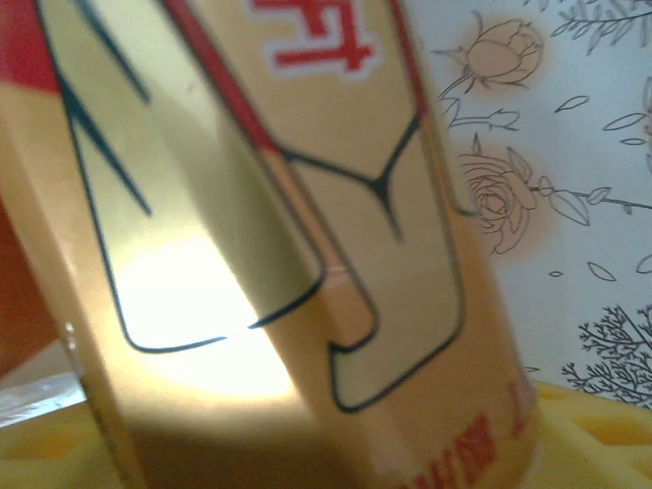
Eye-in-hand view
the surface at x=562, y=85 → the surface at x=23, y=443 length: 5 in
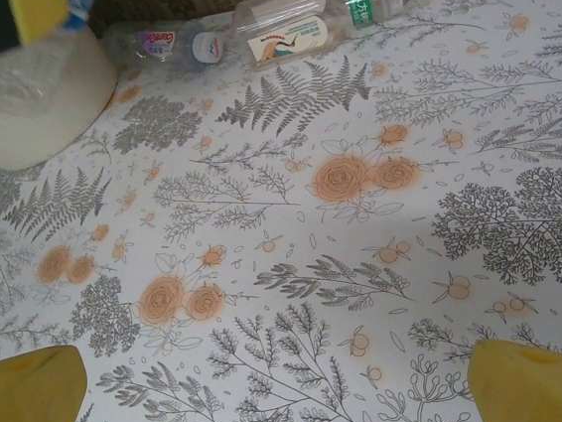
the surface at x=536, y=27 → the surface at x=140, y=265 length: 15 in
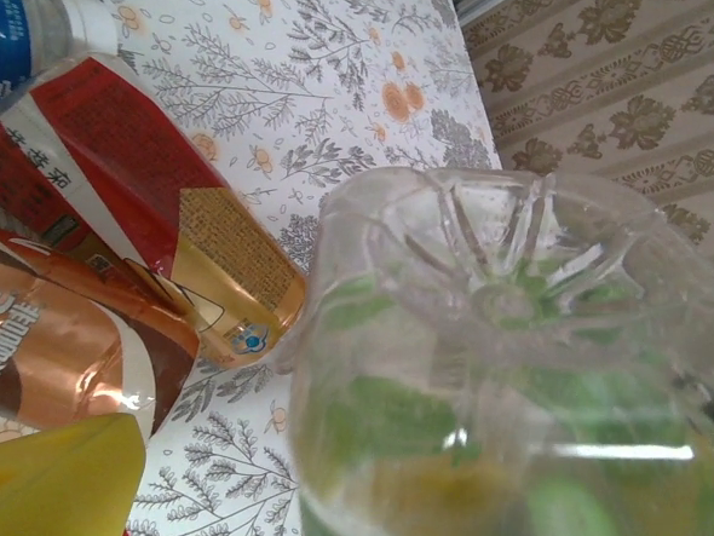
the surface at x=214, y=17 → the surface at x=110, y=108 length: 7 in
